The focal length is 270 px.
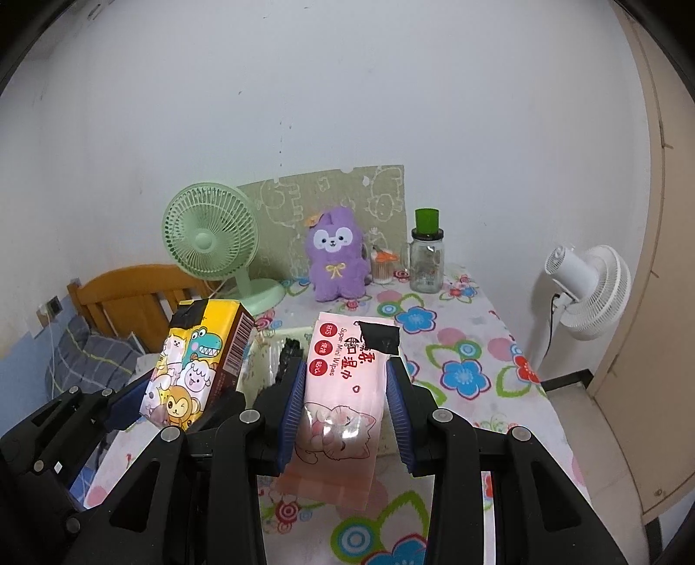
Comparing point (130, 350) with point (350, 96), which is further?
point (130, 350)

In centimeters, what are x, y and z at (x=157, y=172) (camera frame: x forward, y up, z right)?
(58.8, 37.4, -56.1)

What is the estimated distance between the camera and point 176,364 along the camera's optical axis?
0.11 metres

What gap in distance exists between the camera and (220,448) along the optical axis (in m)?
0.06

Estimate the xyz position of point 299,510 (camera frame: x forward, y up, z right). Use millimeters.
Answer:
(227, -237, -52)

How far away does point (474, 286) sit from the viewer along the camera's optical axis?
1.951 feet

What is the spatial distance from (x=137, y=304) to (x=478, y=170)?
120.6cm

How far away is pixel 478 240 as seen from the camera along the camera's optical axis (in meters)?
0.67

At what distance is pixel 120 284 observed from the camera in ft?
2.44

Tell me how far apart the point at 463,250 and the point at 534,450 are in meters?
0.71

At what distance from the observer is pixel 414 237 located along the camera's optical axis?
0.55 metres

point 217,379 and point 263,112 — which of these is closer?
point 217,379

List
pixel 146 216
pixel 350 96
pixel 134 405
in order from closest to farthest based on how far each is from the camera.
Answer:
pixel 134 405, pixel 350 96, pixel 146 216

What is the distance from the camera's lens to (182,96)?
0.48 meters

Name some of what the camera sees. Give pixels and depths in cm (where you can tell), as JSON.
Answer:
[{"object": "tissue pack", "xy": [190, 360], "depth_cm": 11.0}, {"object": "white fan", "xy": [590, 291]}, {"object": "floral tablecloth", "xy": [469, 348], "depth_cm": 42.1}]

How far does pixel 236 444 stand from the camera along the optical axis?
63 mm

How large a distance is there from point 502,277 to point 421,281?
0.33 meters

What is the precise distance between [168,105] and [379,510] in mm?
982
